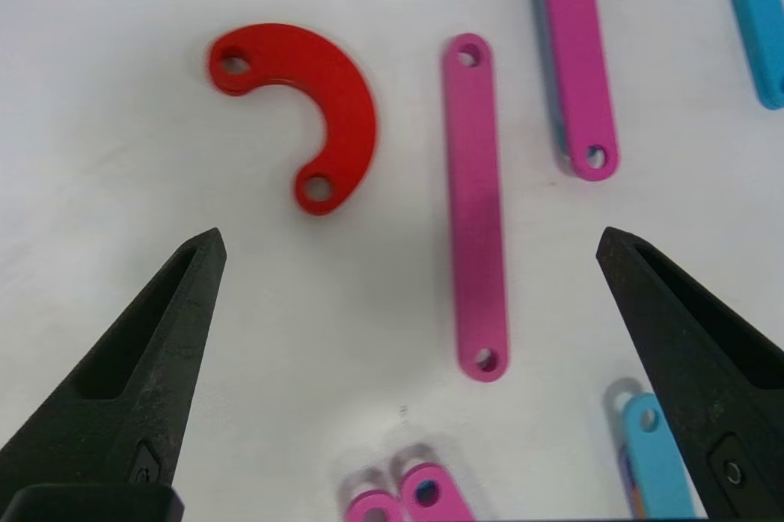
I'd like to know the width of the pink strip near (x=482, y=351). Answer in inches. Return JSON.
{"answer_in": 0.7}
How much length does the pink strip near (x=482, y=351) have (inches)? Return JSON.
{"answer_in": 5.0}
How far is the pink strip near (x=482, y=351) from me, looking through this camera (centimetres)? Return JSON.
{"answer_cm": 18.2}
